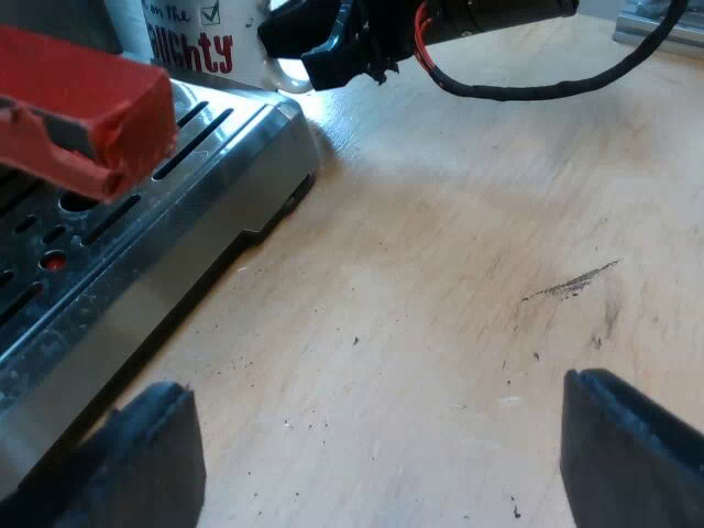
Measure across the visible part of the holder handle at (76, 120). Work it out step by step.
Actual span ≈ 2.4 cm
Edge pixels: (58, 186), (97, 51)
Span in the image = √((97 − 58)² + (186 − 51)²) = 141 px
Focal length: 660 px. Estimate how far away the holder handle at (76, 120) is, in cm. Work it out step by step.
Depth = focal length × actual span ÷ span in the image = 660 × 2.4 ÷ 141 = 11.2 cm
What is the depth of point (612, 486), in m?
0.099
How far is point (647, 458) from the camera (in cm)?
8.8
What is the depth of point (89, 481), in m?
0.084
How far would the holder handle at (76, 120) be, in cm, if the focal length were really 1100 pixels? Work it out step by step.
Depth = focal length × actual span ÷ span in the image = 1100 × 2.4 ÷ 141 = 18.7 cm
